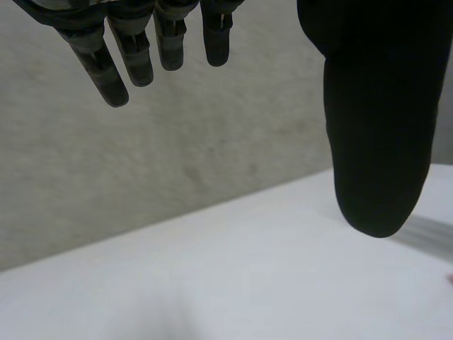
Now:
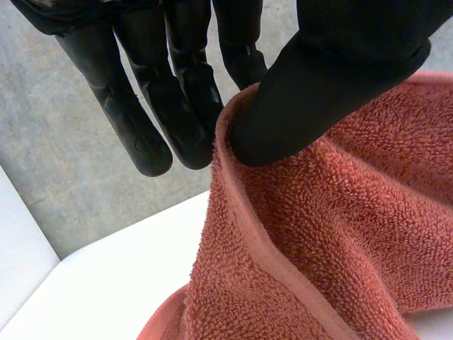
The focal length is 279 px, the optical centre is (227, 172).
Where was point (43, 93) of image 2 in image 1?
out of view
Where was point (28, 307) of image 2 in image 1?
out of view
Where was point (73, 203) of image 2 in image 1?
out of view
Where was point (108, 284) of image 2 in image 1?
out of view
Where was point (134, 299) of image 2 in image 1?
out of view
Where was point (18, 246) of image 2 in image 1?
out of view
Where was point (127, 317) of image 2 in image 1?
out of view
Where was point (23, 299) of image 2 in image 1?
out of view
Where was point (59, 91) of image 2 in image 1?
out of view
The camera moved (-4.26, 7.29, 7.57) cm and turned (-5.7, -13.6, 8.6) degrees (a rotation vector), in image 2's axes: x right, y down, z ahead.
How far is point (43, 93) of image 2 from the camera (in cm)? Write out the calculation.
Same point in image 1: out of view, so can't triangulate
Depth by eye ≈ 57.3 cm
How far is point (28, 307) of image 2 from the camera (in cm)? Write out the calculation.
Same point in image 1: out of view, so can't triangulate
Depth by eye ≈ 44.4 cm
